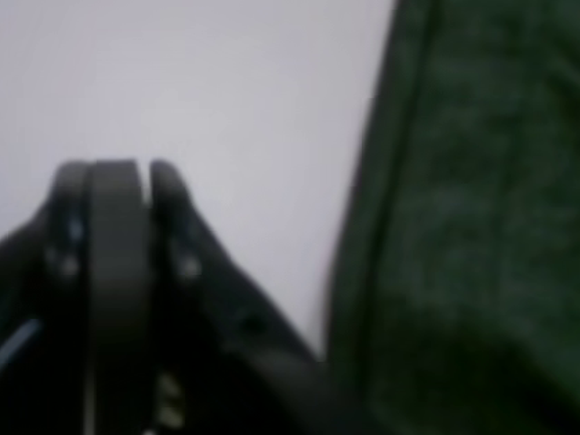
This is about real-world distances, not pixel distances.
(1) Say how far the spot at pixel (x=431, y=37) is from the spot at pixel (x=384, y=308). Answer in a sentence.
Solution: A string stretched from the spot at pixel (x=431, y=37) to the spot at pixel (x=384, y=308) would measure 0.059 m.
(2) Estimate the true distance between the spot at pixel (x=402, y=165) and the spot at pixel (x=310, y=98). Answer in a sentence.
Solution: The Euclidean distance from the spot at pixel (x=402, y=165) to the spot at pixel (x=310, y=98) measures 0.025 m.
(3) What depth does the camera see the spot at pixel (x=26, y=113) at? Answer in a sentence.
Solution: The spot at pixel (x=26, y=113) is at a depth of 0.178 m.
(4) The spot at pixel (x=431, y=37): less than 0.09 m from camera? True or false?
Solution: False
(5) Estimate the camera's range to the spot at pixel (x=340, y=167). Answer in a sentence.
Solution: The spot at pixel (x=340, y=167) appears at a camera distance of 0.164 m.
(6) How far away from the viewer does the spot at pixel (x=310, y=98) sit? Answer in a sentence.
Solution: The camera depth at the spot at pixel (x=310, y=98) is 0.170 m.
